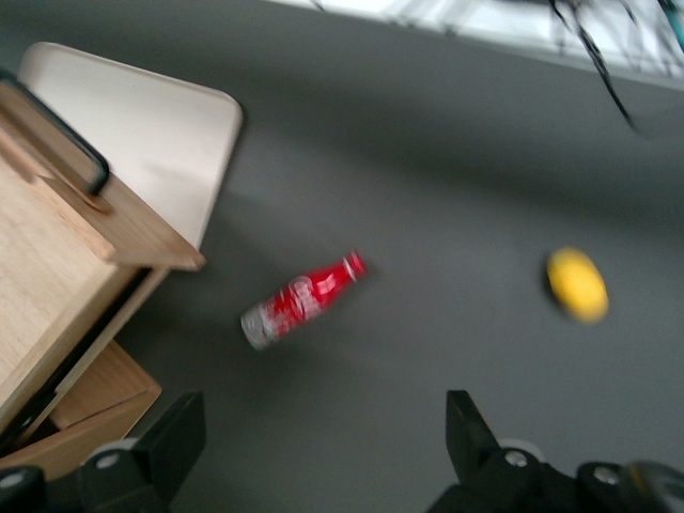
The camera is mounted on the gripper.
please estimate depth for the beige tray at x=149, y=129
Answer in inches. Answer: 24.6 in
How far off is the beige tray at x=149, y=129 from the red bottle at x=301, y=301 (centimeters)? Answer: 36.0 cm
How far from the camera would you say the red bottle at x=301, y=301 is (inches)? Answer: 21.6 in
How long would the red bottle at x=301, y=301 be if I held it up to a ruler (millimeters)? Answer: 199 mm
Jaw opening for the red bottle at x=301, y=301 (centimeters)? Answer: 5.7 cm
